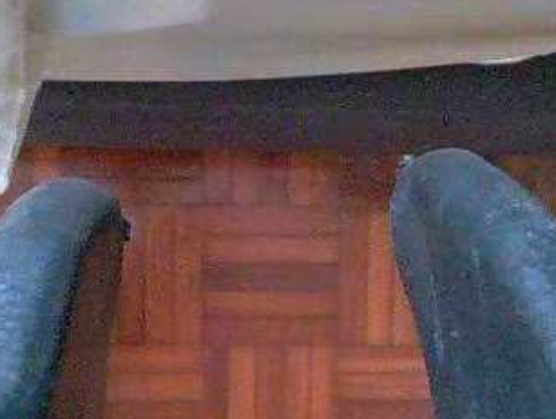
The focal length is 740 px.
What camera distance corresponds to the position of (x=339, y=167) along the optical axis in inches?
27.59

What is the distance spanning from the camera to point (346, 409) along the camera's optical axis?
71.5 centimetres

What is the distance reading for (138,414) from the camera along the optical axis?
69.1cm

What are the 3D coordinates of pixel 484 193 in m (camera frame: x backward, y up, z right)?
(-0.079, 0.002, 0.022)

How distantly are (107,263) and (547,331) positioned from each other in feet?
0.16

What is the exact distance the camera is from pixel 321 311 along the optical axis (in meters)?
0.71

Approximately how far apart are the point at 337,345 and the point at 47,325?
67.0 centimetres

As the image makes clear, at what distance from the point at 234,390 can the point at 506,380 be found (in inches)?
26.01

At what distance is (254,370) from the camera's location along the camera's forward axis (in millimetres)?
703

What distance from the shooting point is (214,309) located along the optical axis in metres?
0.70

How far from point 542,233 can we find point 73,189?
0.05m

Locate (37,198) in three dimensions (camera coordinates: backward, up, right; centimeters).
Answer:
(-8.2, 0.1, -2.8)

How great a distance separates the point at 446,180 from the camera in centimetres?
8.6

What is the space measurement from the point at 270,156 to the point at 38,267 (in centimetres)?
63.0

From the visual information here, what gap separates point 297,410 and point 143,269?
0.21 metres

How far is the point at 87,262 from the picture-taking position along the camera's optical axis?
2.88 inches

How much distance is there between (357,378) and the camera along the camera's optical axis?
716 millimetres

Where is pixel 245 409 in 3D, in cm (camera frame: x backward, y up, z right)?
(-70.2, -19.8, -3.2)
